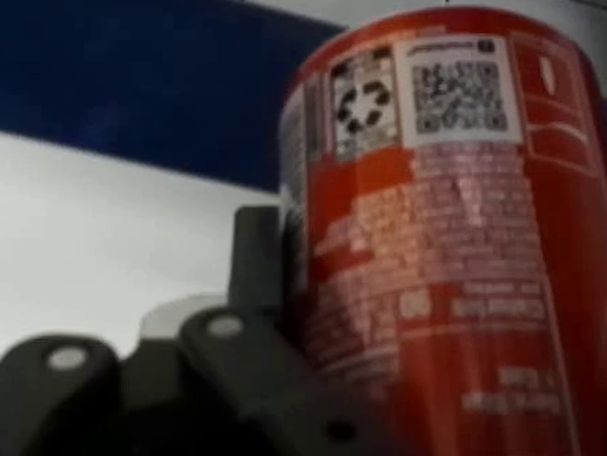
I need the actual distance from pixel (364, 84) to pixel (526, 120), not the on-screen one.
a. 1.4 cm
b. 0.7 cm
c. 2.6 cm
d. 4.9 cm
c
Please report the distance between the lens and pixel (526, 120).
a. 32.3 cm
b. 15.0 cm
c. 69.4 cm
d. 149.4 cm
b
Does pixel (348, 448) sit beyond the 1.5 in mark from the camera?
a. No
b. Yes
b
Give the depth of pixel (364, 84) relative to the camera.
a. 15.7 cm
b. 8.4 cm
a
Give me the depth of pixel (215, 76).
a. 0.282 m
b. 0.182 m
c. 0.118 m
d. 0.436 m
a
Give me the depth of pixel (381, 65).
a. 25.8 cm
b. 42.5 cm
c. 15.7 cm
c
